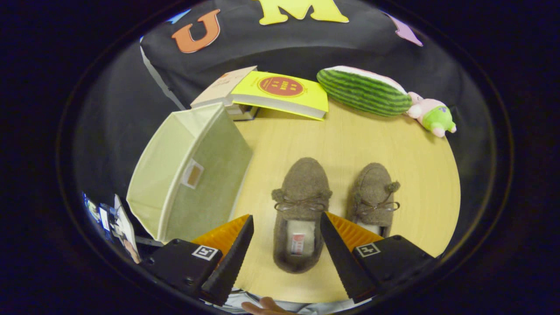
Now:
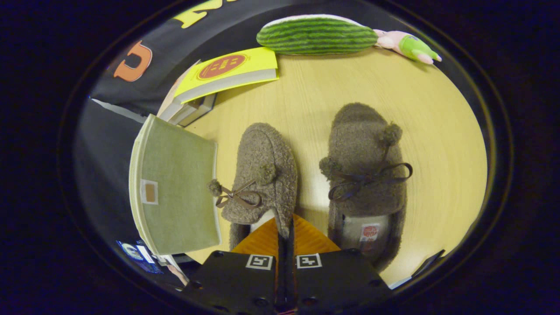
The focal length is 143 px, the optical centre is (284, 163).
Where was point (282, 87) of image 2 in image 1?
[324, 129]
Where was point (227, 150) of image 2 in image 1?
[263, 162]
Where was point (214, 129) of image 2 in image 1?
[252, 138]
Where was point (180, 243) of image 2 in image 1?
[192, 233]
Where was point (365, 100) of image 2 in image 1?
[380, 159]
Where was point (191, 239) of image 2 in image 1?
[205, 230]
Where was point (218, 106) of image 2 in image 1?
[260, 120]
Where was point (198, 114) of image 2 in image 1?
[238, 118]
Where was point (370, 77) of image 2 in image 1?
[388, 142]
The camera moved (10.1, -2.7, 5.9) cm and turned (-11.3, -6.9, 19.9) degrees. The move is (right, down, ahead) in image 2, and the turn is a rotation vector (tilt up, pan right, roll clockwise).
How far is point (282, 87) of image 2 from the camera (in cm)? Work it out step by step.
Match in image 1: (324, 129)
Lens distortion: too large to triangulate
Estimated depth ≈ 27.0 cm
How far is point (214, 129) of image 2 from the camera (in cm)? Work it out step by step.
Match in image 1: (252, 138)
Lens distortion: too large to triangulate
Estimated depth ≈ 32.5 cm
